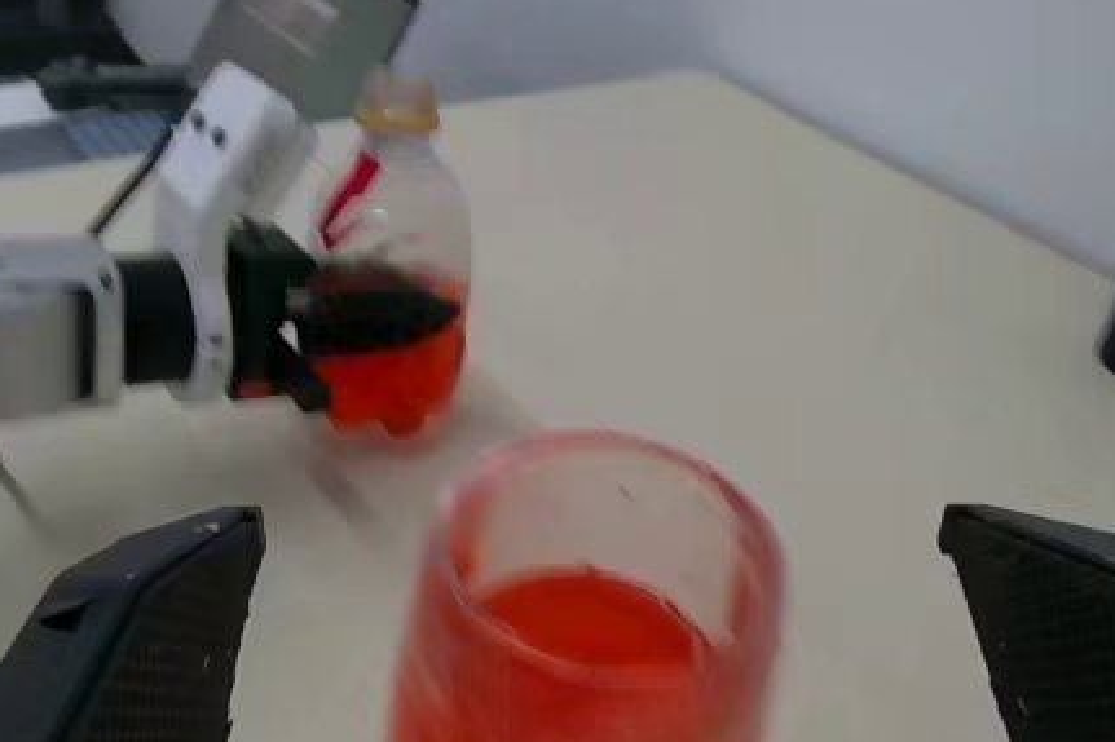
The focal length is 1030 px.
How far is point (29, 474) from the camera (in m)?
0.41
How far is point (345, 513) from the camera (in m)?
0.41
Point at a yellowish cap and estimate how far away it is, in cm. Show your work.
Position in the image: (399, 104)
Endpoints: (361, 99), (436, 106)
Size in the image = √((436 - 361)² + (106 - 99)²) = 75 px
True size ≈ 2.9 cm
Distance = focal length × true size / size in the image = 1030 × 2.9 / 75 = 39.8 cm
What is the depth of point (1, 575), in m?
0.37
